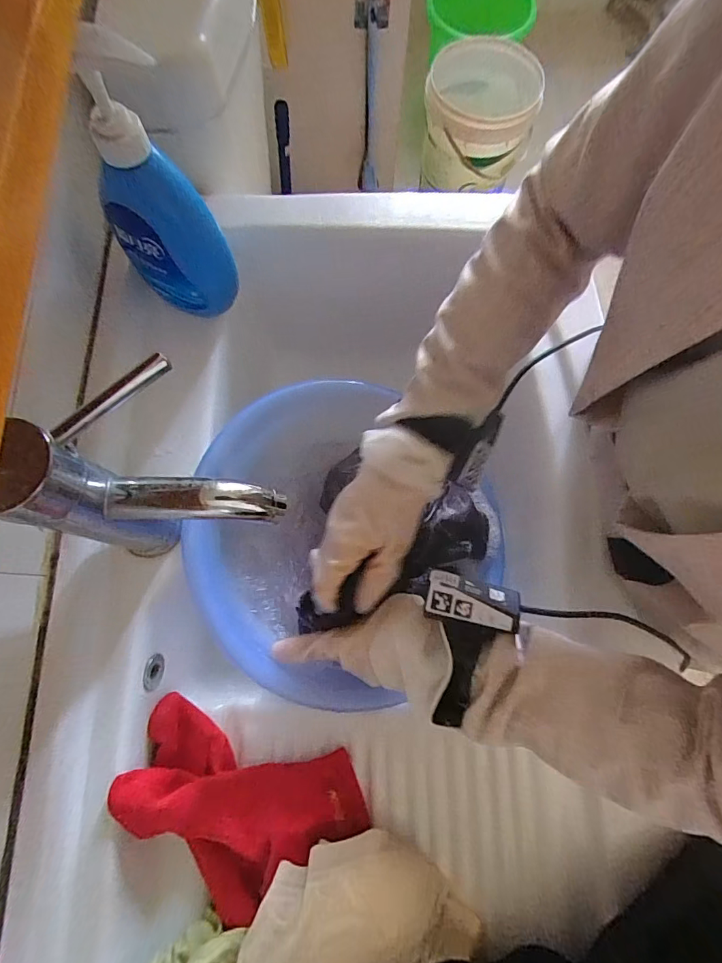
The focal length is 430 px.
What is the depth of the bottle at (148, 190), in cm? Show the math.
Endpoints: (78, 67), (231, 307)
Physical size: about 23.0 cm
Apparent size = sqrt((231 - 78)^2 + (307 - 67)^2) = 285 px
Depth = focal length * physical size / apparent size = 430 * 23.0 / 285 = 34.7 cm
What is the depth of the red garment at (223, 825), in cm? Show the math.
Endpoints: (152, 711), (308, 860)
Physical size: about 18.4 cm
Apparent size = sqrt((308 - 152)^2 + (860 - 711)^2) = 216 px
Depth = focal length * physical size / apparent size = 430 * 18.4 / 216 = 36.6 cm
